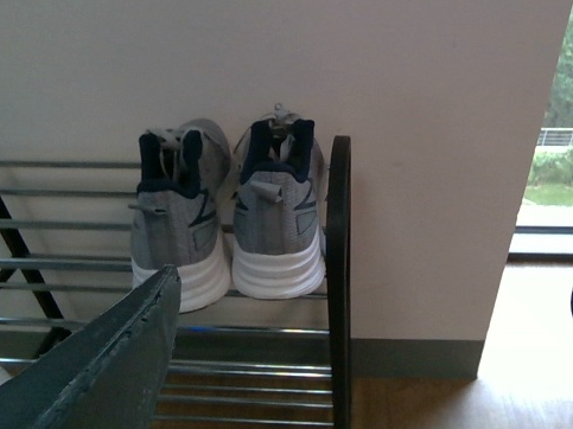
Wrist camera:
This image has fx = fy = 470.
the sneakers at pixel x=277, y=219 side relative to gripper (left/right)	Left
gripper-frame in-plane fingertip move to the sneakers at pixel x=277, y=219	5.6 centimeters left / 14.2 centimeters down
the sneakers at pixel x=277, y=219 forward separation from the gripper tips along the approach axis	22.5 centimeters
